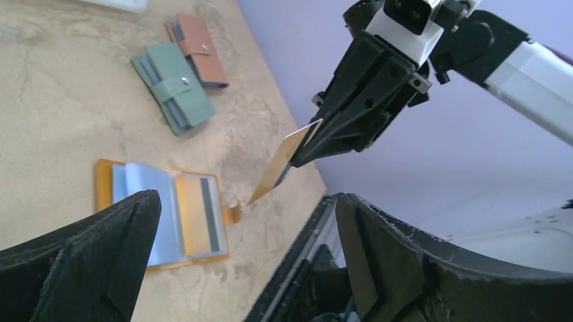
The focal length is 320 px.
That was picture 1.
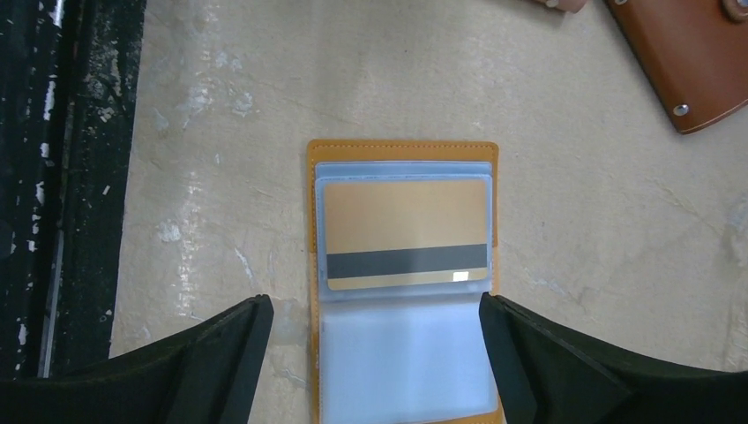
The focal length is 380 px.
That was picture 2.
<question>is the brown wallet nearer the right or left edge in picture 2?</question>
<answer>right</answer>
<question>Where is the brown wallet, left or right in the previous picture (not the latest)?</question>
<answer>left</answer>
